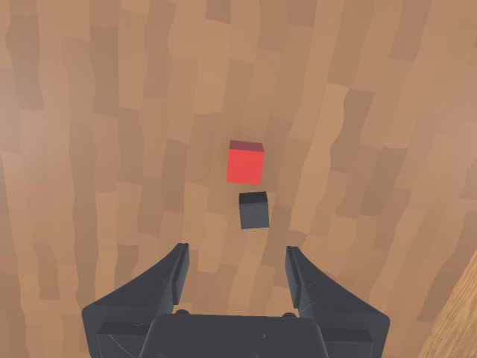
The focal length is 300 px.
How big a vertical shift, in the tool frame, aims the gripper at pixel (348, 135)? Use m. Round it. up by 0.04 m
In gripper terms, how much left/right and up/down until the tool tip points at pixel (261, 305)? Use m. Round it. right by 0.02 m / down by 0.14 m
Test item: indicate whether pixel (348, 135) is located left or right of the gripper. right
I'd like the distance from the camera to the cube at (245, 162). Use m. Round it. 0.22 m
